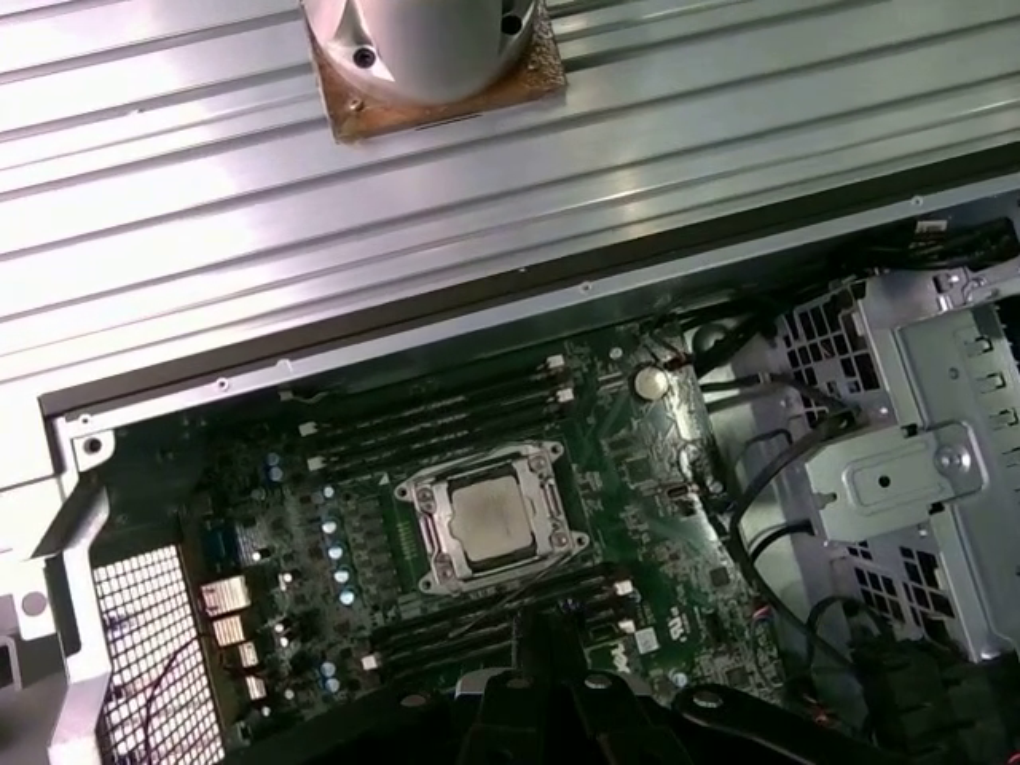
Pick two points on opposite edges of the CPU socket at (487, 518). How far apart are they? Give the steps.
Physical span ≈ 8.2 cm
Opposite edges: (423, 536), (558, 499)
Span in pixels = √((558 - 423)² + (536 - 499)²) = 140 px
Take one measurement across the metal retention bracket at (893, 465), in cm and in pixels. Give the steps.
Physical span ≈ 5.0 cm
Opposite edges: (883, 427), (911, 527)
Span in pixels = √((911 - 883)² + (527 - 427)²) = 104 px
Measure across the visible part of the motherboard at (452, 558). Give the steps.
Physical span ≈ 29.6 cm
Opposite edges: (199, 608), (711, 509)
Span in pixels = √((711 - 199)² + (608 - 509)²) = 521 px
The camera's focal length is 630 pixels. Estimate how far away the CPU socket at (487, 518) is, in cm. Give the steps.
Distance from the camera = focal length · physical span / span in pixels = 630 · 8.2 / 140 = 36.9 cm
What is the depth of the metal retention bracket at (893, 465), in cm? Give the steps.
Distance from the camera = focal length · physical span / span in pixels = 630 · 5.0 / 104 = 30.3 cm
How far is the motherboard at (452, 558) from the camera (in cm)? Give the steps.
Distance from the camera = focal length · physical span / span in pixels = 630 · 29.6 / 521 = 35.8 cm
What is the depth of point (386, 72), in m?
0.39
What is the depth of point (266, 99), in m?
0.42
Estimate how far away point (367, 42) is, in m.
0.38
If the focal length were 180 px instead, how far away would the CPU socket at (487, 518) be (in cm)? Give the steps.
Distance from the camera = focal length · physical span / span in pixels = 180 · 8.2 / 140 = 10.5 cm
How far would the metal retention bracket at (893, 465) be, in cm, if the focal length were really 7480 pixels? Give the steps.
Distance from the camera = focal length · physical span / span in pixels = 7480 · 5.0 / 104 = 359.6 cm
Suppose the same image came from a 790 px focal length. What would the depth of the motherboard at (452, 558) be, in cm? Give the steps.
Distance from the camera = focal length · physical span / span in pixels = 790 · 29.6 / 521 = 44.9 cm
